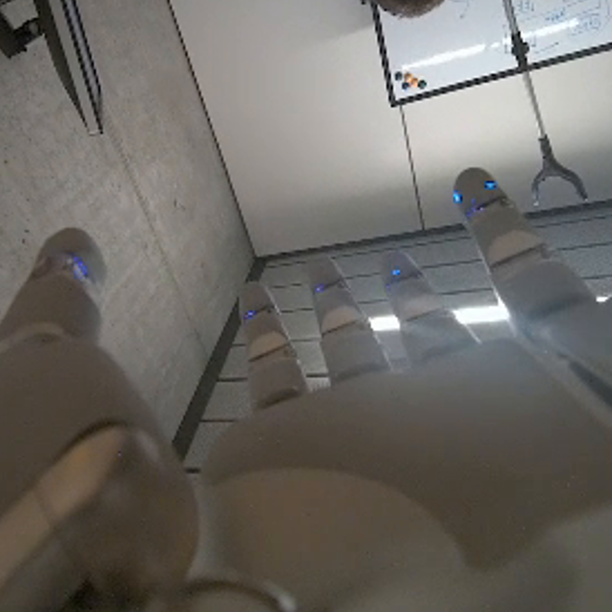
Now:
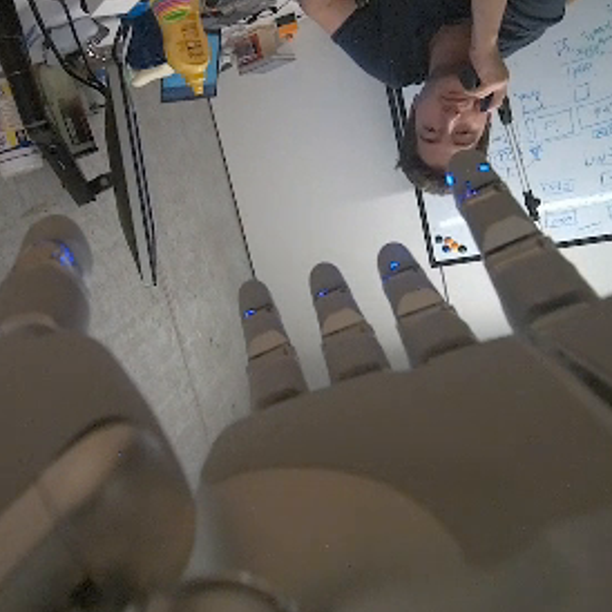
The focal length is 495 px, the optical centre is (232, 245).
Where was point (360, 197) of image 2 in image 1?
[321, 39]
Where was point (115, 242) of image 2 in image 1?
[59, 105]
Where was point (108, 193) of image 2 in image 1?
[39, 42]
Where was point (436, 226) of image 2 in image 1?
[396, 60]
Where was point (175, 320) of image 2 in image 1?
[135, 183]
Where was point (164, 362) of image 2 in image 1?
[128, 226]
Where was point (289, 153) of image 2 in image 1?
out of view
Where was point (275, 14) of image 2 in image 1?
out of view
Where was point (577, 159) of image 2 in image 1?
out of view
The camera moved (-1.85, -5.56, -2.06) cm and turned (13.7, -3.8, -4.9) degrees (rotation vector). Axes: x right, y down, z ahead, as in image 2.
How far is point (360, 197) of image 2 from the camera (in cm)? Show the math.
Same point in image 1: (321, 39)
Lens distortion: small, but non-square pixels can throw off triangulation
Depth by eye ≈ 228.1 cm
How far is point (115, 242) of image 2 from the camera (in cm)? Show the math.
Same point in image 1: (59, 105)
Lens distortion: small, but non-square pixels can throw off triangulation
Depth by eye ≈ 165.1 cm
